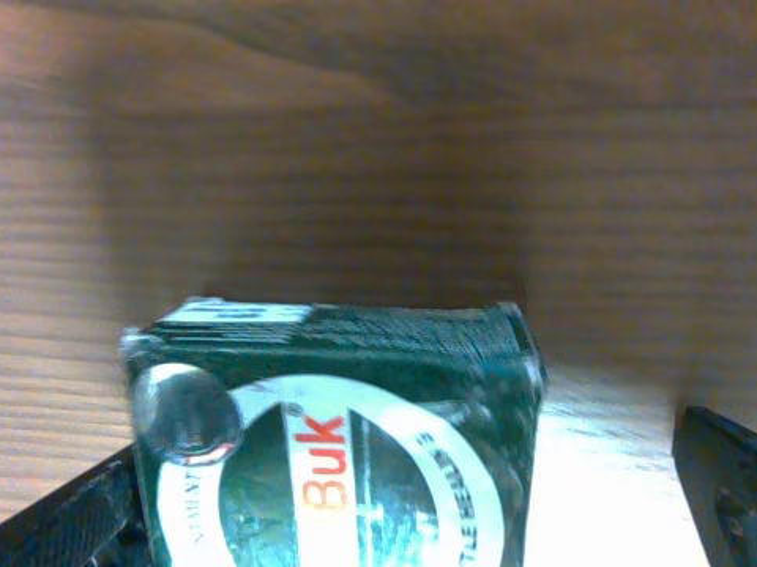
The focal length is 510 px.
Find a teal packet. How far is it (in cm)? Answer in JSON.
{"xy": [336, 419], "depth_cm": 7.4}
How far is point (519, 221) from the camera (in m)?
0.09
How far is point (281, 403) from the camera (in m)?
0.07
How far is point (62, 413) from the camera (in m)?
0.11
